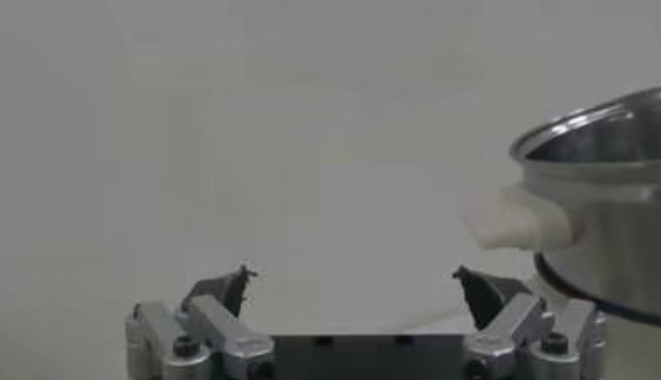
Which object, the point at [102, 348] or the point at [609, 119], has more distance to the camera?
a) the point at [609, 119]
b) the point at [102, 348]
b
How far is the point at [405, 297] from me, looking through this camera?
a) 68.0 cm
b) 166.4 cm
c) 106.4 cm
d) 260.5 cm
a
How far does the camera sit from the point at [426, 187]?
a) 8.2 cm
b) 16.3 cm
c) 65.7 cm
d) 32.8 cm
c
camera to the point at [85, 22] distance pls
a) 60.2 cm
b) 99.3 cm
a
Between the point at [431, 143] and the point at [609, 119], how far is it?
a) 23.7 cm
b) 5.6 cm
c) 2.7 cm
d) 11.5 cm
a
